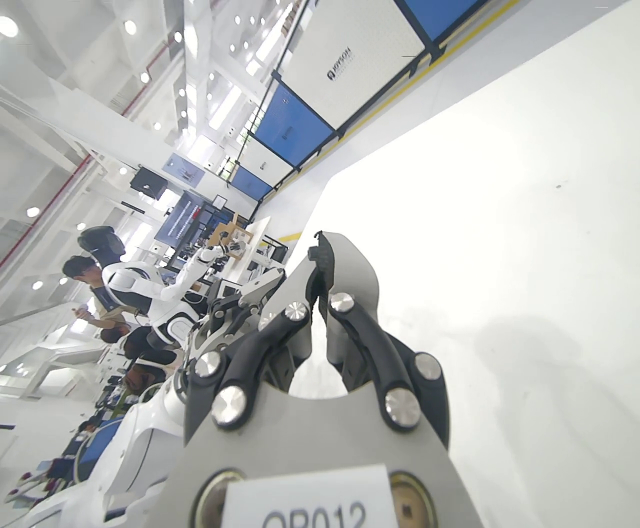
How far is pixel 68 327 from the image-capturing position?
4.93 metres

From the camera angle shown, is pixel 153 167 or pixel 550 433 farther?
pixel 153 167

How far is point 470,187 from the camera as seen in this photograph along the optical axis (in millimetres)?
277

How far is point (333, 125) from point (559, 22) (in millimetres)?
2109

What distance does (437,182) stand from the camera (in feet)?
1.07

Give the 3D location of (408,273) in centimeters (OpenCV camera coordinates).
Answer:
(11.1, 2.8, 29.4)

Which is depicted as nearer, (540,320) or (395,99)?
(540,320)

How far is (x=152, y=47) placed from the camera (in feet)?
14.32

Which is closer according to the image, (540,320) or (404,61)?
(540,320)

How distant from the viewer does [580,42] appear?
24.5 cm

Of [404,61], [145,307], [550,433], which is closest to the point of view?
[550,433]

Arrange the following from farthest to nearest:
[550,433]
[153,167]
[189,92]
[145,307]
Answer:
[189,92] > [153,167] > [145,307] > [550,433]

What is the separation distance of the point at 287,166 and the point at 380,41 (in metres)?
2.37

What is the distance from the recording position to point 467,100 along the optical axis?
360 mm

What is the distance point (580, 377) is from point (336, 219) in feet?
1.45

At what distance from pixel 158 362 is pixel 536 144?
3.00 meters

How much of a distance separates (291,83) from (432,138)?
282.9 cm

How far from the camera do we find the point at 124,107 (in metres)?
4.69

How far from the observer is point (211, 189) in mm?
4518

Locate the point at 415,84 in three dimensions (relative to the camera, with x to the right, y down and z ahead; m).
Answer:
(0.779, -1.428, 1.908)

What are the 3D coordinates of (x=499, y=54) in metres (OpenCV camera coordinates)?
(0.996, -1.125, 1.274)

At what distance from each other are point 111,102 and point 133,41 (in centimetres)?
125.1

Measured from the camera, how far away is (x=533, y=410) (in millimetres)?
153
